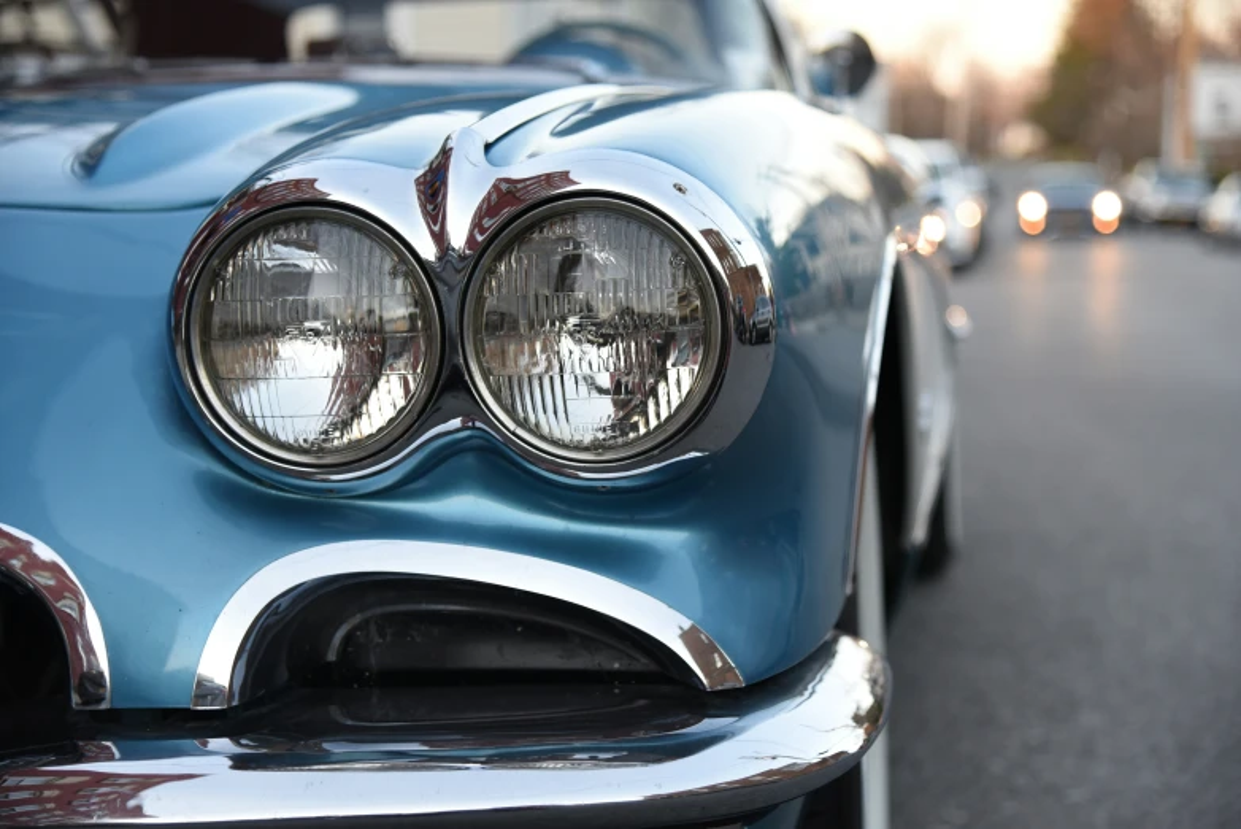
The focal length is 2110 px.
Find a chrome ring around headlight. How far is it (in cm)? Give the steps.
Location: (310, 339)
Endpoints: (234, 231), (386, 450)
Apparent size = sqrt((386 - 234)^2 + (450 - 231)^2) = 267 px
Real size ≈ 15.7 cm
Distance from the camera = focal length * real size / apparent size = 2110 * 15.7 / 267 = 124.1 cm
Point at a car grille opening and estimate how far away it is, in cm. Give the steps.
Location: (440, 640)
Endpoints: (249, 634), (687, 669)
Apparent size = sqrt((687 - 249)^2 + (669 - 634)^2) = 439 px
Real size ≈ 26.6 cm
Distance from the camera = focal length * real size / apparent size = 2110 * 26.6 / 439 = 127.8 cm
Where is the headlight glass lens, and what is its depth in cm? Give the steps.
Location: (592, 331)
Endpoints: (507, 239), (678, 426)
Apparent size = sqrt((678 - 507)^2 + (426 - 239)^2) = 253 px
Real size ≈ 14.7 cm
Distance from the camera = focal length * real size / apparent size = 2110 * 14.7 / 253 = 122.6 cm
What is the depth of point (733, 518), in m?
1.25
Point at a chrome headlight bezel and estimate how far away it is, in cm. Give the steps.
Location: (208, 391)
Endpoints: (192, 251), (395, 451)
Apparent size = sqrt((395 - 192)^2 + (451 - 251)^2) = 285 px
Real size ≈ 16.7 cm
Distance from the camera = focal length * real size / apparent size = 2110 * 16.7 / 285 = 123.6 cm
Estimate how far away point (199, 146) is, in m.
1.39
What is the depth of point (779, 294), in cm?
123.7
